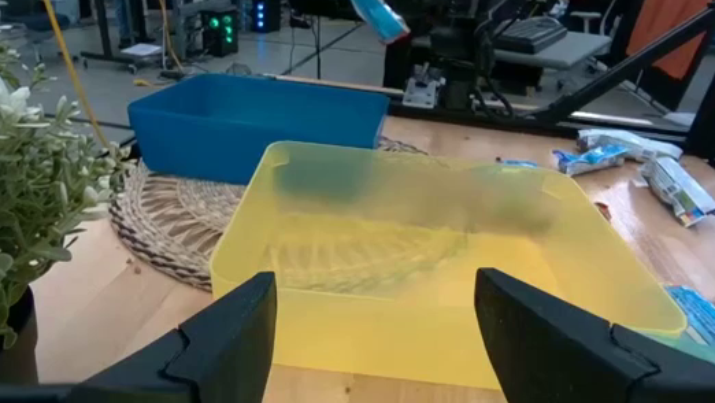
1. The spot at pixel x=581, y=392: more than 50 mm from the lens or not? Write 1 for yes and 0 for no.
1
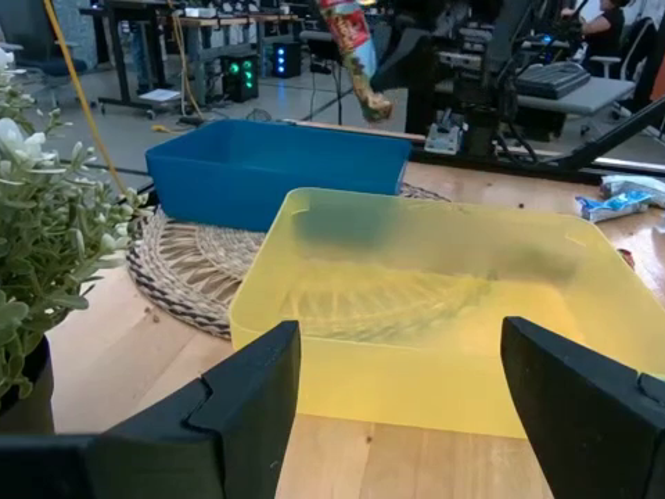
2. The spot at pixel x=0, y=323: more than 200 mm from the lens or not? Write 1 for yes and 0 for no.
0
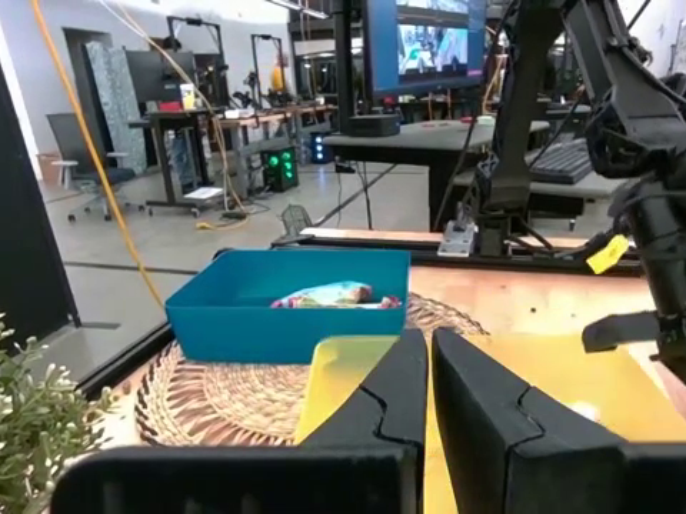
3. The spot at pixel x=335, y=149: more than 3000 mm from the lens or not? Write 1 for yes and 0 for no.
0
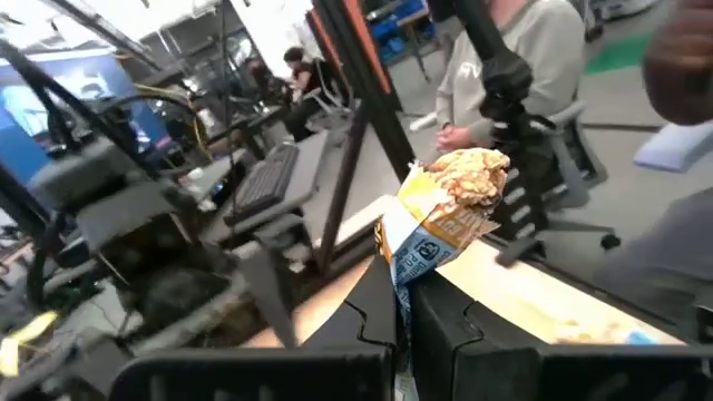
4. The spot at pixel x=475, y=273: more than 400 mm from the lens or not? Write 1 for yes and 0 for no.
1
